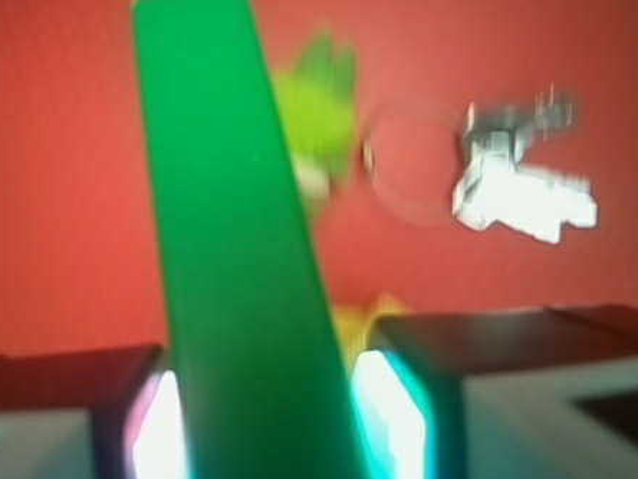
Question: So how far away from us is the spot at pixel [487, 122] in this picture? Tell me briefly.
Answer: 21.5 cm from the camera.

Question: Estimate the camera's range to the spot at pixel [492, 105]. Tell me briefly.
Answer: The spot at pixel [492, 105] sits about 21.5 cm away.

Question: what is distance of the spot at pixel [341, 39] to the camera
Tell me briefly.
Answer: Approximately 21.2 cm.

Question: So how far away from us is the spot at pixel [417, 242] in this picture? Tell me briefly.
Answer: Approximately 22.0 cm.

Question: What's the depth of the spot at pixel [72, 108] in this frame? Tell me briefly.
Answer: The depth is 21.3 cm.

